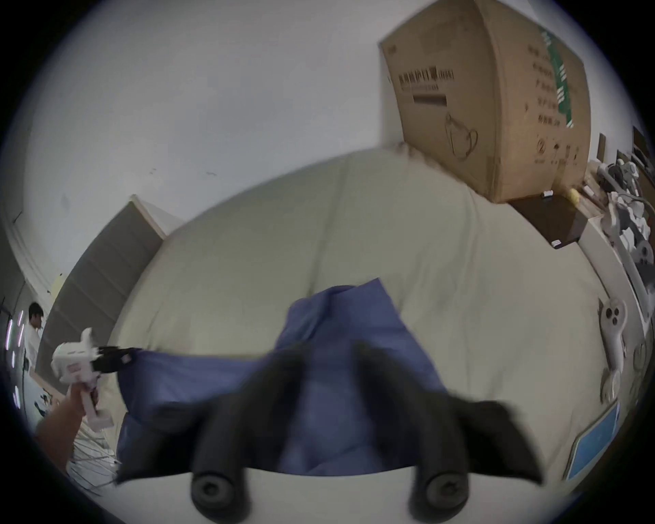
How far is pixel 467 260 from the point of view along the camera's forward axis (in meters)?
0.25

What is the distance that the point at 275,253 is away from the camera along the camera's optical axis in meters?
0.40

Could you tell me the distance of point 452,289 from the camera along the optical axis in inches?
9.03

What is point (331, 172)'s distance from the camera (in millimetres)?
645

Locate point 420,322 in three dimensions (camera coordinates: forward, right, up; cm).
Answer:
(21.7, 11.6, -7.5)

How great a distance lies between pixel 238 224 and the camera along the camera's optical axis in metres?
0.58

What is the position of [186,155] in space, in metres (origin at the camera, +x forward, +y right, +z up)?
(0.689, -0.694, 0.527)

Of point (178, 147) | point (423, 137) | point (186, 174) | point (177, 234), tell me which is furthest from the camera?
point (177, 234)

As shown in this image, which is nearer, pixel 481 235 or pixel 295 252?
pixel 481 235

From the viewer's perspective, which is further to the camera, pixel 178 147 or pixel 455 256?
pixel 178 147

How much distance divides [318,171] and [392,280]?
581 millimetres

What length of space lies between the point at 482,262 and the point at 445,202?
0.570 feet

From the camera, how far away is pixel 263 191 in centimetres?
73.0

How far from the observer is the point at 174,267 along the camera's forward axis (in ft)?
1.85

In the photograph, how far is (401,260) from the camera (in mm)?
291

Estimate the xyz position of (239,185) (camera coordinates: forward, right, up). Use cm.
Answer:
(84.9, -43.4, 38.3)

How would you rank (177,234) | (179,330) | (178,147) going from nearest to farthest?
(179,330), (178,147), (177,234)

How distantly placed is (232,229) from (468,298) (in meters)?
0.64

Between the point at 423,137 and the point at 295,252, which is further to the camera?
the point at 423,137

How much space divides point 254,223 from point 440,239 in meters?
0.49

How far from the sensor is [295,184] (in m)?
0.66

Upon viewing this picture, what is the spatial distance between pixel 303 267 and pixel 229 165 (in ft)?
2.49

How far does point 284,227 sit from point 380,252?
0.26 metres
